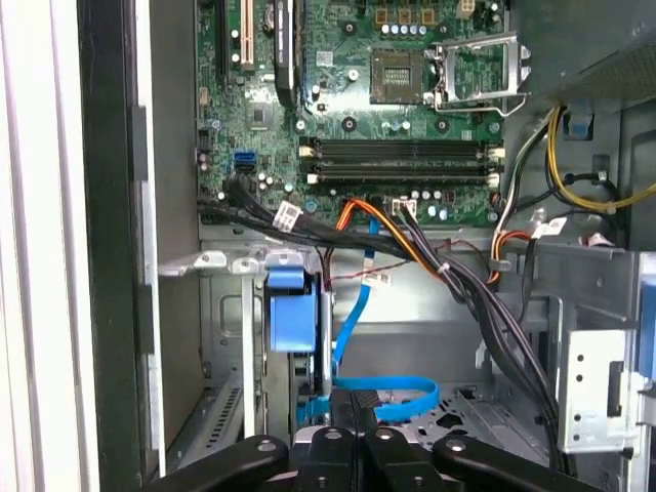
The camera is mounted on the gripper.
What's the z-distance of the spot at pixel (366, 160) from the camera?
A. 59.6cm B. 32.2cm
B. 32.2cm

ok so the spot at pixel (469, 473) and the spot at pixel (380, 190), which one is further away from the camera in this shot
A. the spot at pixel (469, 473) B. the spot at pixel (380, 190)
B. the spot at pixel (380, 190)

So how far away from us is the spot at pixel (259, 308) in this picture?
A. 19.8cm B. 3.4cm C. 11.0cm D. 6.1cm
A. 19.8cm

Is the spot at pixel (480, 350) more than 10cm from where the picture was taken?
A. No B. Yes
B. Yes

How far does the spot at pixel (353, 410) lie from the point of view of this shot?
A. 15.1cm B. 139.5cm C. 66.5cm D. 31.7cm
A. 15.1cm

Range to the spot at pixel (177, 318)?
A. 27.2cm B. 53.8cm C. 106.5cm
A. 27.2cm

